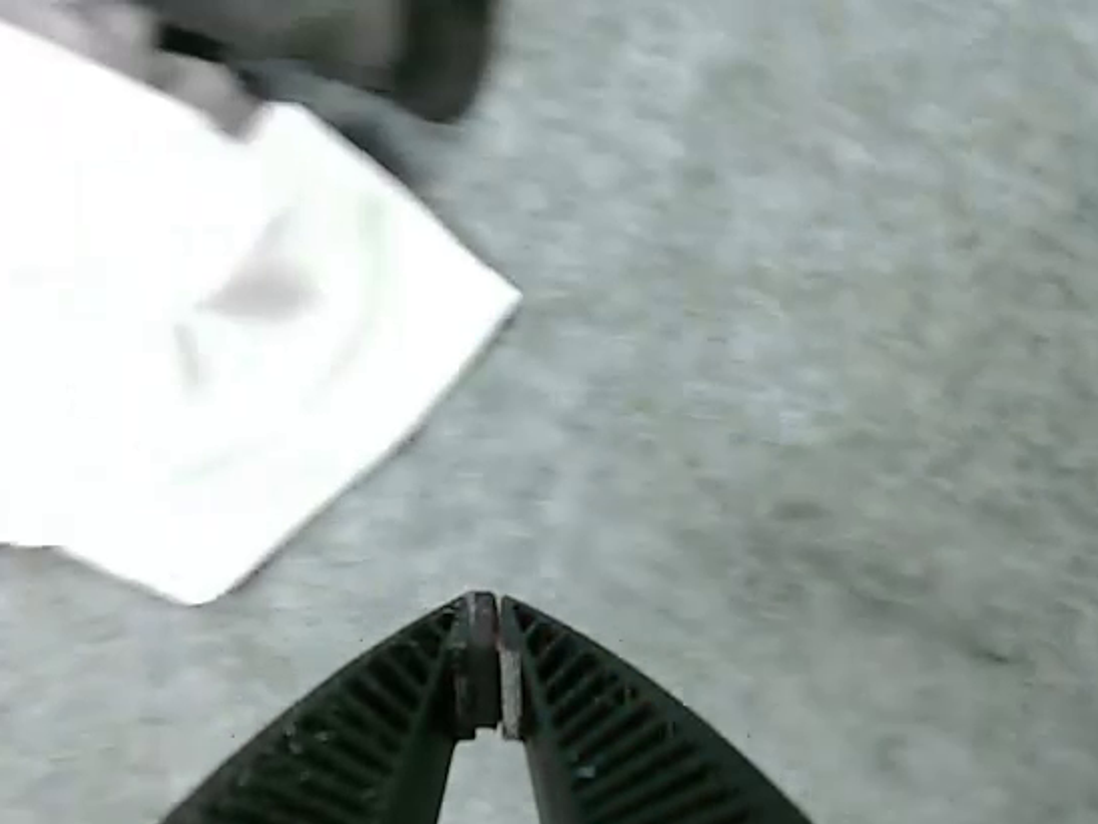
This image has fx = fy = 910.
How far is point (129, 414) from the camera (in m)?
0.202
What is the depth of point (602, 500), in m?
0.199
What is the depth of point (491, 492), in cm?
19.9
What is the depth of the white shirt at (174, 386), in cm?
19.9
